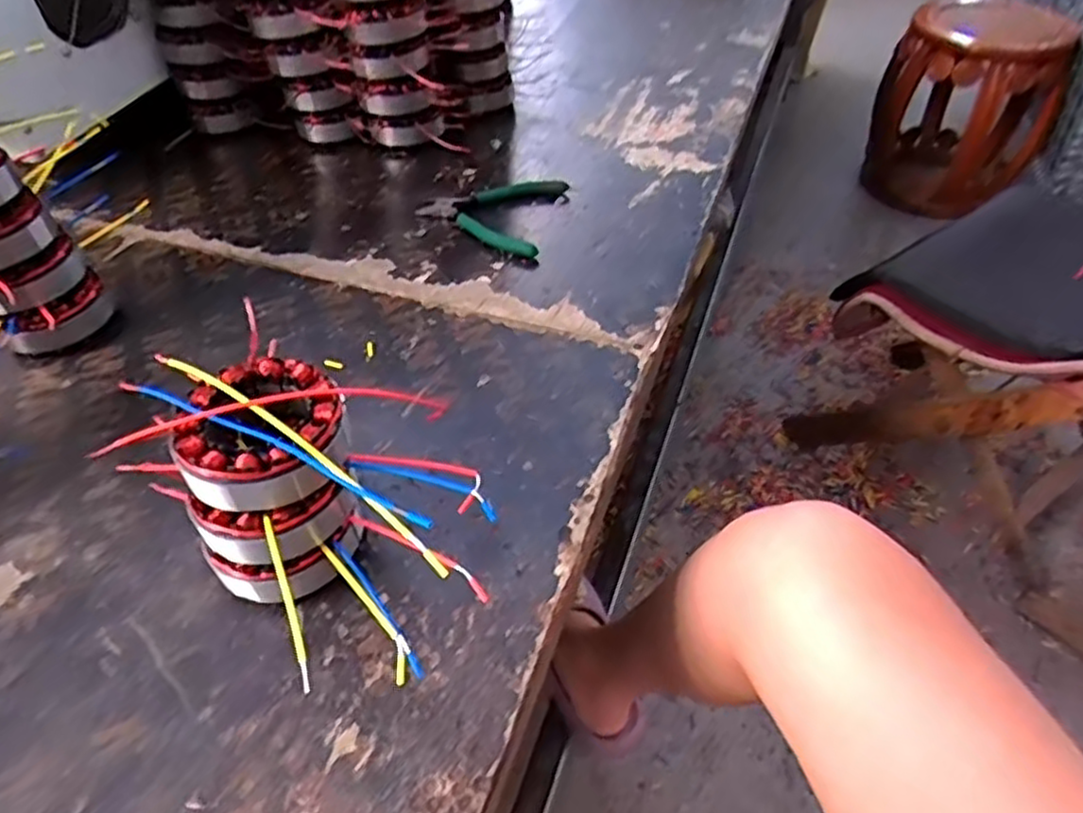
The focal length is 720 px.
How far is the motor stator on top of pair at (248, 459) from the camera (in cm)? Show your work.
Edge pixels: (171, 435), (347, 433)
Physical span across the line of sight ≈ 9.5 cm
Apparent span = √((347 - 171)² + (435 - 433)²) = 176 px
Distance = focal length · physical span / apparent span = 720 · 9.5 / 176 = 38.9 cm
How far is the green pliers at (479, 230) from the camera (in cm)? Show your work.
Edge pixels: (416, 214), (569, 185)
Physical span across the line of sight ≈ 15.5 cm
Apparent span = √((569 - 416)² + (214 - 185)²) = 156 px
Distance = focal length · physical span / apparent span = 720 · 15.5 / 156 = 71.5 cm
